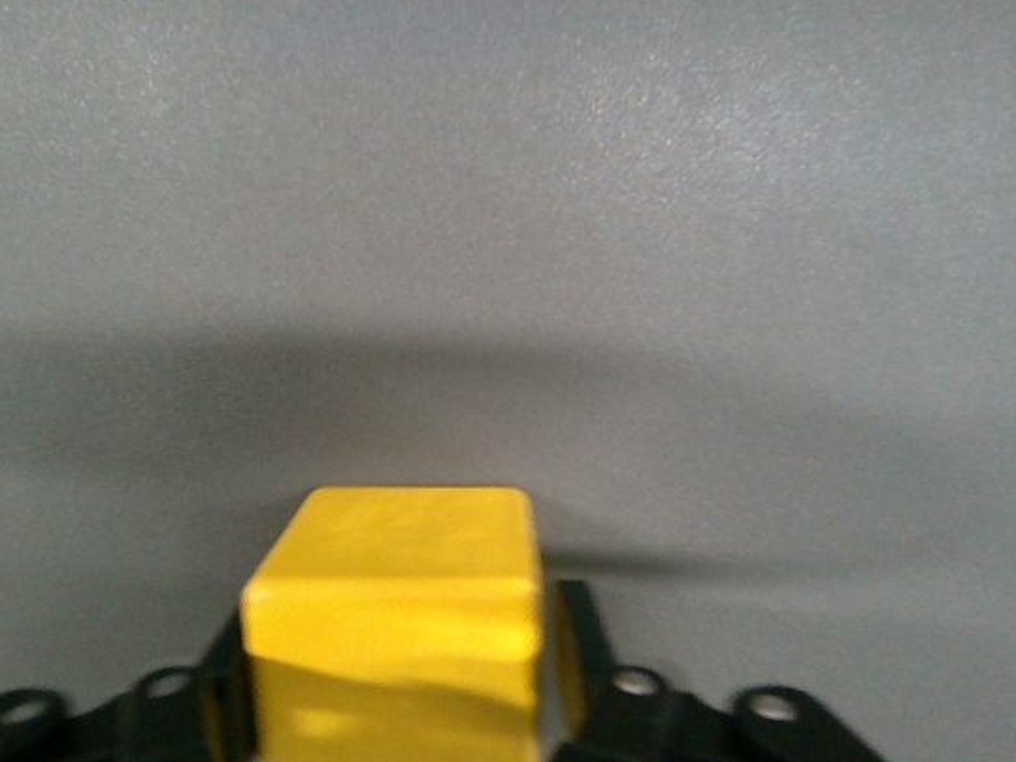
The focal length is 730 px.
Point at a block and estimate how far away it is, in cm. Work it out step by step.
Pixel: (393, 608)
Endpoints: (247, 651), (538, 651)
Apparent size = 538 - 247 = 291 px
Physical size ≈ 4.7 cm
Distance from the camera = focal length × physical size / apparent size = 730 × 4.7 / 291 = 11.8 cm
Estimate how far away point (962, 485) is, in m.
0.164
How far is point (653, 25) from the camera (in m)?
0.152
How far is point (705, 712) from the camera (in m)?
0.113
